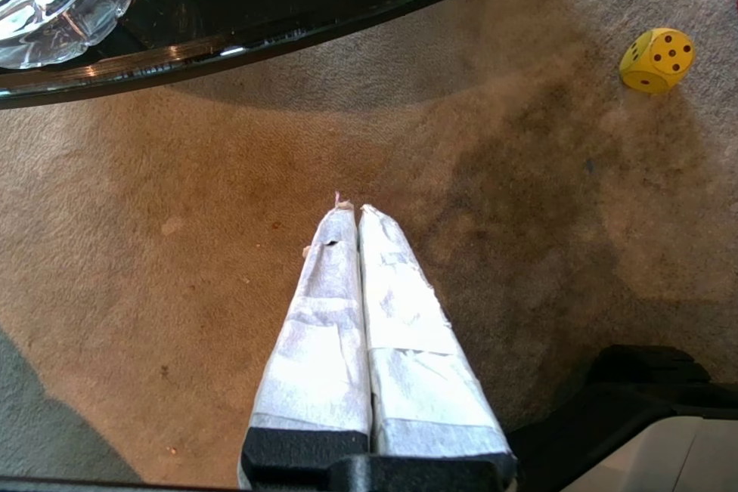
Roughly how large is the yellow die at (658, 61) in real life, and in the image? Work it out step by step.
True size ~ 6.4 cm
Edges: (634, 43), (681, 78)
Size in the image = sqrt((681 - 634)**2 + (78 - 43)**2) = 59 px
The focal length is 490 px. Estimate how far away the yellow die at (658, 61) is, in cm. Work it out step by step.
Depth = focal length * true size / size in the image = 490 * 6.4 / 59 = 53.2 cm
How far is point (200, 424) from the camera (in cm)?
59.9
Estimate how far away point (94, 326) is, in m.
0.600
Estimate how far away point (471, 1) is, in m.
0.583
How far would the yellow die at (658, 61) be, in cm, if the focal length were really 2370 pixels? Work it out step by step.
Depth = focal length * true size / size in the image = 2370 * 6.4 / 59 = 257.1 cm
